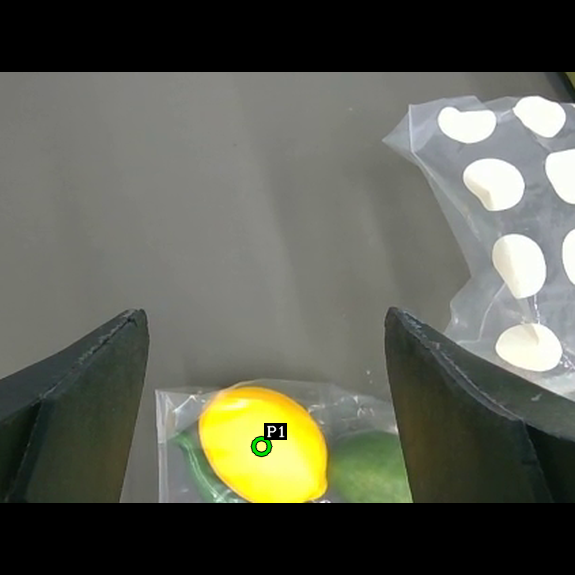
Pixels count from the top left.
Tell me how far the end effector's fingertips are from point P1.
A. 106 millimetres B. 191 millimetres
B
